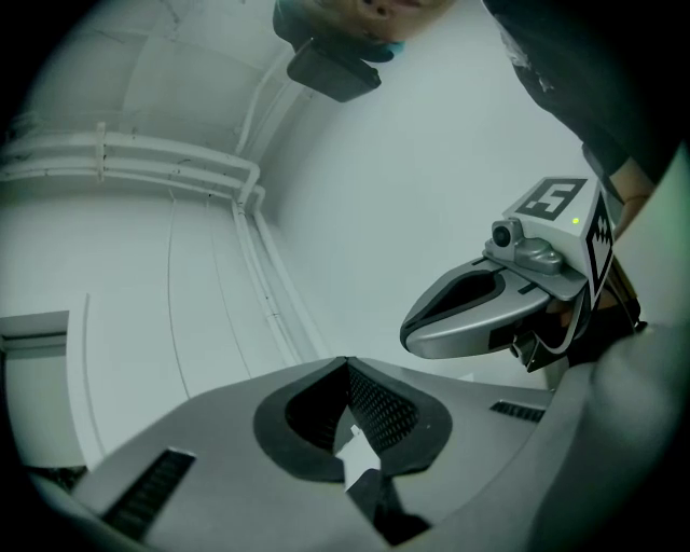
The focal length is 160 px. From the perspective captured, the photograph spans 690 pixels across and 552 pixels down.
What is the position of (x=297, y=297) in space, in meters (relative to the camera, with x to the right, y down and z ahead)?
(-0.330, 0.139, 1.091)

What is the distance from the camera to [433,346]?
0.099 meters

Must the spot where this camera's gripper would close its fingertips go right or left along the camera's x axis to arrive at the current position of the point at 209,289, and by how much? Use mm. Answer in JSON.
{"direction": "left", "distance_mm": 779}

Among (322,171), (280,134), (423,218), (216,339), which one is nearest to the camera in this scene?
(216,339)

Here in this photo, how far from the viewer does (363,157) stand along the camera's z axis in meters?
1.023

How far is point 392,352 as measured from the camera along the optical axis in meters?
0.890

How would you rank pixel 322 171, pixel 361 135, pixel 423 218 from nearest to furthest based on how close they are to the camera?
pixel 423 218 < pixel 361 135 < pixel 322 171

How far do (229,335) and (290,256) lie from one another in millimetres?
850

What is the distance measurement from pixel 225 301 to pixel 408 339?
100.8 centimetres

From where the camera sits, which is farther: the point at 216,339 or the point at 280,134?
the point at 280,134

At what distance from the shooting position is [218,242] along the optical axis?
0.989m

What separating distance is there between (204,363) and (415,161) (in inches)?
61.59

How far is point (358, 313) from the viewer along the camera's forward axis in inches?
40.73

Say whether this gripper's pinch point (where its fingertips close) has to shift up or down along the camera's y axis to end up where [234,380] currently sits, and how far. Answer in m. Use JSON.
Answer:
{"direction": "down", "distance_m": 0.428}

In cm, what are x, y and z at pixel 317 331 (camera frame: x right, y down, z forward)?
(-17.5, 35.1, 100.4)

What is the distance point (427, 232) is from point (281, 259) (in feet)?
3.490

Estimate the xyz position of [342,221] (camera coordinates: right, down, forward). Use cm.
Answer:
(-1.9, -39.6, 112.5)

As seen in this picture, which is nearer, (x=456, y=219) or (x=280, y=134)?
(x=456, y=219)

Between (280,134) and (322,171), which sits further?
(280,134)

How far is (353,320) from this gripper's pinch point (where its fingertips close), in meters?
0.972

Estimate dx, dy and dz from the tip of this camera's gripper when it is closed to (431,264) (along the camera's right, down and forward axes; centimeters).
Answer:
(45.3, -11.8, 69.2)

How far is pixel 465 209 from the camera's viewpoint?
699 millimetres

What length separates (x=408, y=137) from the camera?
2.751ft

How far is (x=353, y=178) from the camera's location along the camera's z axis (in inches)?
42.22

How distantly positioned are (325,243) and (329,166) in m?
0.664

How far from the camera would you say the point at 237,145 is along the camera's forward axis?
102.4cm

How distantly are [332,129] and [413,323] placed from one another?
1758 millimetres
